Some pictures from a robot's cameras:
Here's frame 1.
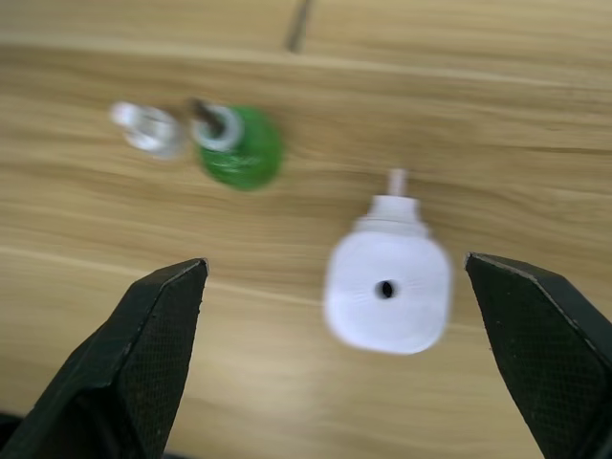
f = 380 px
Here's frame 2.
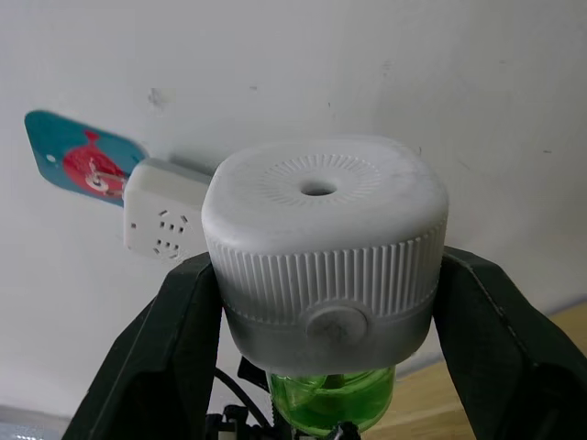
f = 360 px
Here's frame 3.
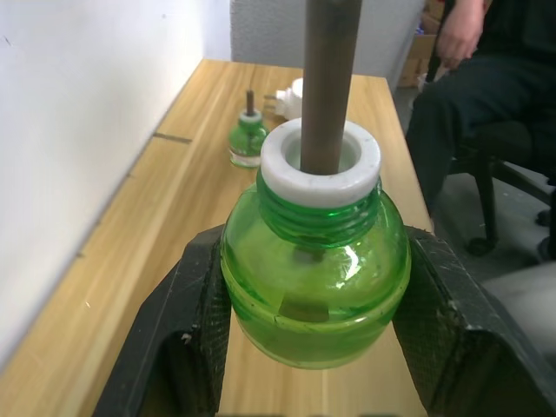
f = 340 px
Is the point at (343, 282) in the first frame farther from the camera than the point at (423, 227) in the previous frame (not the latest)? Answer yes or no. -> Yes.
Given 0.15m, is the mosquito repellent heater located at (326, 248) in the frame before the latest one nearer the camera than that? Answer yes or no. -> Yes.
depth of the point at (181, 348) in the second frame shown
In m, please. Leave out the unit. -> 0.063
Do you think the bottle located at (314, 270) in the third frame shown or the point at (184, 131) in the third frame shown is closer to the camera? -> bottle located at (314, 270) in the third frame shown
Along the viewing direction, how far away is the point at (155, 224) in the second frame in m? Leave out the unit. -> 0.236
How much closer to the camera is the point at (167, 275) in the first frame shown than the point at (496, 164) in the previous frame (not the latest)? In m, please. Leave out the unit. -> 0.123
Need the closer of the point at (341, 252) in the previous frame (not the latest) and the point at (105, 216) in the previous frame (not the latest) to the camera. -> point at (341, 252) in the previous frame (not the latest)
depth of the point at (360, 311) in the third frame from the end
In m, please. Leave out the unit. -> 0.159
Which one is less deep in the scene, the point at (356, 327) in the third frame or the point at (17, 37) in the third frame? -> point at (356, 327) in the third frame
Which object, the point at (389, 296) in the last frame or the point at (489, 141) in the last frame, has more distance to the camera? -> point at (489, 141) in the last frame
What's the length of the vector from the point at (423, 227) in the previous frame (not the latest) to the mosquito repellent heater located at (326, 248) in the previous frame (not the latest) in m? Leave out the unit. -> 0.020
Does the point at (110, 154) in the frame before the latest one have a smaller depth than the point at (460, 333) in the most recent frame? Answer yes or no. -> No.
